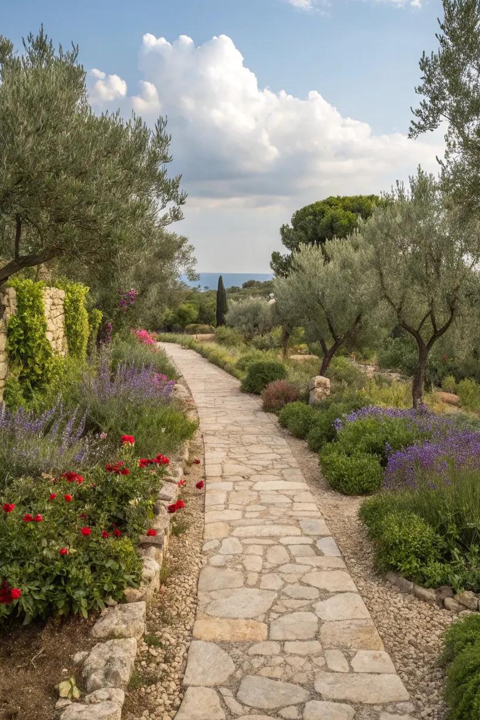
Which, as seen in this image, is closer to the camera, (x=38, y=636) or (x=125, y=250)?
(x=38, y=636)

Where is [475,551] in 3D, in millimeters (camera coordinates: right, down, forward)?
(1960, 1590, 4488)

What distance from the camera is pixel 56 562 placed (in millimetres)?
3527

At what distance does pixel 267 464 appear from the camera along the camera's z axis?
8096 millimetres

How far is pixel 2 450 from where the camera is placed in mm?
4925

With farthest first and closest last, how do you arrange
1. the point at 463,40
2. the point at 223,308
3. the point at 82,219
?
the point at 223,308 → the point at 463,40 → the point at 82,219

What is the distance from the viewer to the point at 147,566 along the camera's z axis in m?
4.33

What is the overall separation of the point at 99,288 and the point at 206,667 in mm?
11594

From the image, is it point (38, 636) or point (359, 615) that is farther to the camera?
point (359, 615)

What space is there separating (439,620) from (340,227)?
2697cm

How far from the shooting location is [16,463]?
478 cm

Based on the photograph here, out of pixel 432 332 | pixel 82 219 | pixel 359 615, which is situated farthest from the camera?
pixel 432 332

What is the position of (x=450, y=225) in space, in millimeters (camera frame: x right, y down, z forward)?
(3801, -2434, 9585)

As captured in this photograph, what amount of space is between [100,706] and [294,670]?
127 centimetres

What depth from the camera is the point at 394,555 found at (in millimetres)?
4605

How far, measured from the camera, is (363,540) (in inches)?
217

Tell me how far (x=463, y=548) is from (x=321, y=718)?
2333 millimetres

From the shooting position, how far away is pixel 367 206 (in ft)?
98.5

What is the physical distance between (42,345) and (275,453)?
13.0ft

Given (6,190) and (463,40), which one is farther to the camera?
(463,40)

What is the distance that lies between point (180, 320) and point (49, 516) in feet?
115

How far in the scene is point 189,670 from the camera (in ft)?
11.5

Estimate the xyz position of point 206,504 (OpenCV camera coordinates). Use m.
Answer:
(-0.39, 1.71, 6.50)
